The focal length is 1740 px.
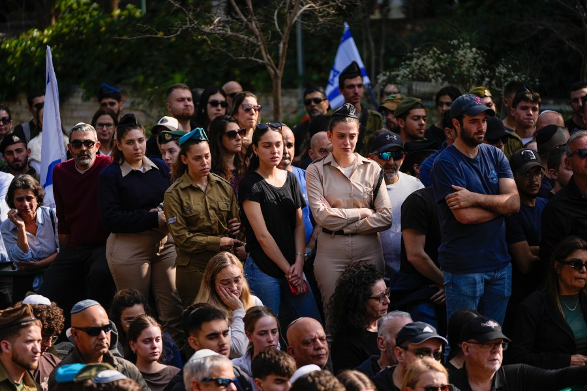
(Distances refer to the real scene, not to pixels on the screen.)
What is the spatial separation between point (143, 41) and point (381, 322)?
20.9 metres

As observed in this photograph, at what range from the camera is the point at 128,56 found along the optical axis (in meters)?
32.2

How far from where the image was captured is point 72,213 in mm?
14885

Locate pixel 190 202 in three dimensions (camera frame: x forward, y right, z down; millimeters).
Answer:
(13685, -806, 59)

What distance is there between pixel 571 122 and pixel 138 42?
15.2 m

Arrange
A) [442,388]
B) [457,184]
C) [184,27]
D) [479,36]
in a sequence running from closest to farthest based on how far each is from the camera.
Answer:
[442,388] → [457,184] → [184,27] → [479,36]

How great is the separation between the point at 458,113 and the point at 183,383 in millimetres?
3094

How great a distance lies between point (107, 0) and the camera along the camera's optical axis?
111 ft

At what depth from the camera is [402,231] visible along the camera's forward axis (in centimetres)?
1352

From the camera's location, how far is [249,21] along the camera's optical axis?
21.3 metres

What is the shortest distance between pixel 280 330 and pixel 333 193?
3.90 feet

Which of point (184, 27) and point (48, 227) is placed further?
point (184, 27)

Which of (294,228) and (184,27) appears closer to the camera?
(294,228)

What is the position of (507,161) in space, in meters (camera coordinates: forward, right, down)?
(12.55, 1.54, -0.25)

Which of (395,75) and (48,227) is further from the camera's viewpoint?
(395,75)

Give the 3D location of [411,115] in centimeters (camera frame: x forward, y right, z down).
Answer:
(1718, 117, -79)

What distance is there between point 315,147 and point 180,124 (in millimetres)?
2701

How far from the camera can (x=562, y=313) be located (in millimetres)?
12416

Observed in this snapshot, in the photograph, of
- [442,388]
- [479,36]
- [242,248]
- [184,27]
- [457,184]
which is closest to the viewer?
[442,388]

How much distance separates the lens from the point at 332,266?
13.4 meters

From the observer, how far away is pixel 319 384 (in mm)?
8755

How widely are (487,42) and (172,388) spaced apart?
1841 cm

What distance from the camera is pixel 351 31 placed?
31.1 meters
